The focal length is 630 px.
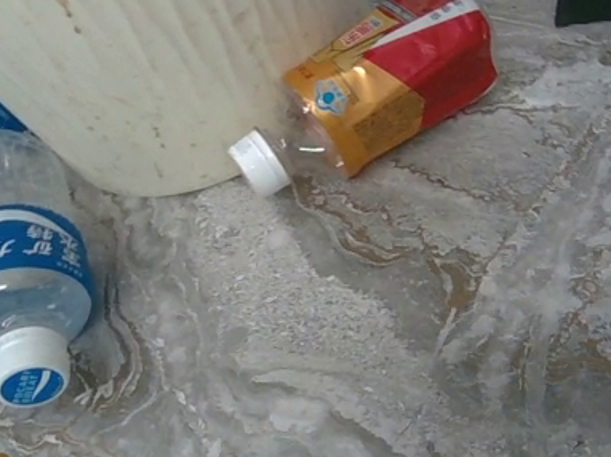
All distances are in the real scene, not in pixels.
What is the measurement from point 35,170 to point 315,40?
0.163 m

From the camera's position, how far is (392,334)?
256 mm

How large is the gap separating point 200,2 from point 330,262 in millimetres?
127

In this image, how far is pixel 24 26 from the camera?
259 mm

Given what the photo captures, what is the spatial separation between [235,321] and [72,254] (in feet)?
0.275

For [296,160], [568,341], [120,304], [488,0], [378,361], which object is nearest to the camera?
[568,341]

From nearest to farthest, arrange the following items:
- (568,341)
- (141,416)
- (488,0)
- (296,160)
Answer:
(568,341) → (141,416) → (296,160) → (488,0)

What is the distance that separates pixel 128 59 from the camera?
0.275m

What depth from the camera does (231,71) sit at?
0.294 meters

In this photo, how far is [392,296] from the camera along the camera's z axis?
0.878 feet

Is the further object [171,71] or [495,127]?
[495,127]

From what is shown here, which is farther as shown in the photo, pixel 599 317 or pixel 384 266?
pixel 384 266

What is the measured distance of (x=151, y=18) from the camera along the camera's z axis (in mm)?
262

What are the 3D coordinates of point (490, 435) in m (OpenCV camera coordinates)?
(0.066, 0.074, 0.219)

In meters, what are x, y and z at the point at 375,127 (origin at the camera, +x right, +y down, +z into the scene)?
(0.032, -0.046, 0.286)

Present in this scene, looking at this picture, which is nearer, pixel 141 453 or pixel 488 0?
pixel 141 453

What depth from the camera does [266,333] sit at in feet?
0.913

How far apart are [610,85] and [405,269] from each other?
0.444 ft

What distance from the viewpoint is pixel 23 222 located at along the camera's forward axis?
11.52 inches

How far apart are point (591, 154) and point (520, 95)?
0.053m

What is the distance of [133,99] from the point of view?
293 mm

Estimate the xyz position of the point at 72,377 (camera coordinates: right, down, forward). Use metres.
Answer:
(-0.112, 0.072, 0.301)

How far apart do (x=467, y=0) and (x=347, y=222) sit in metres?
0.114
